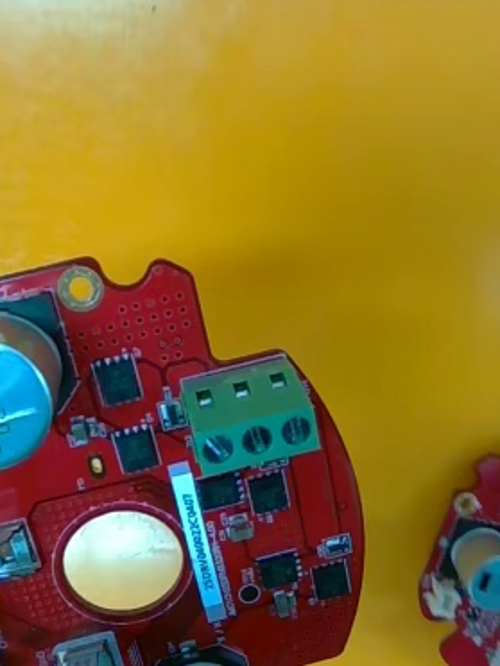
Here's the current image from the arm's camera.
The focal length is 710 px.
Guess how far the spot at column 74, row 364 is from the lens.
(A) 0.104 meters
(B) 0.160 meters
(C) 0.246 meters
(D) 0.378 meters
A
Now determine: the spot at column 6, row 260 or the spot at column 74, row 348, which is farther from the camera?
(A) the spot at column 6, row 260
(B) the spot at column 74, row 348
A
what depth is the spot at column 124, row 271 at
(A) 0.570 meters
(B) 0.166 meters
(C) 0.308 meters
B
Which sits closer to the camera, the spot at column 47, row 623 or the spot at column 336, row 178, in this frame?
(A) the spot at column 336, row 178
(B) the spot at column 47, row 623
B
The spot at column 344, row 63 — depth?
(A) 0.150 meters
(B) 0.068 meters
A
How long would a straight line from the spot at column 74, row 348 to the spot at column 6, row 260 be?
(A) 0.071 meters
(B) 0.154 meters
(C) 0.105 meters
A
